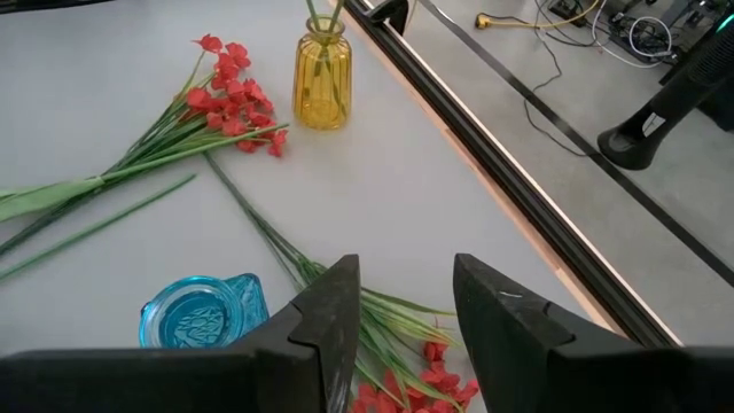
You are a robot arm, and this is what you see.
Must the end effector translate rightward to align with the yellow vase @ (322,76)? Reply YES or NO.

NO

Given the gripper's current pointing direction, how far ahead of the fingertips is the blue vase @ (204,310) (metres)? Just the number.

0.058

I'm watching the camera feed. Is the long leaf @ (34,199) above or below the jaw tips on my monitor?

above

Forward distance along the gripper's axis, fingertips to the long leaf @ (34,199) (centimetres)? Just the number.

20.3

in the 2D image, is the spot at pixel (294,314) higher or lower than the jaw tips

lower

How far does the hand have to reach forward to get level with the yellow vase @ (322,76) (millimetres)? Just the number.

307

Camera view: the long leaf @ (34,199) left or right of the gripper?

left

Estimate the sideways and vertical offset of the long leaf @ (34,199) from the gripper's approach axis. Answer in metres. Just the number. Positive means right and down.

[-0.300, 0.047]

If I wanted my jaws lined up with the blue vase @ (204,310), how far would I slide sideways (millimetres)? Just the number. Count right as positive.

-94

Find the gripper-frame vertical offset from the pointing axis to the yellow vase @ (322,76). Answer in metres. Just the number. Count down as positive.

-0.049

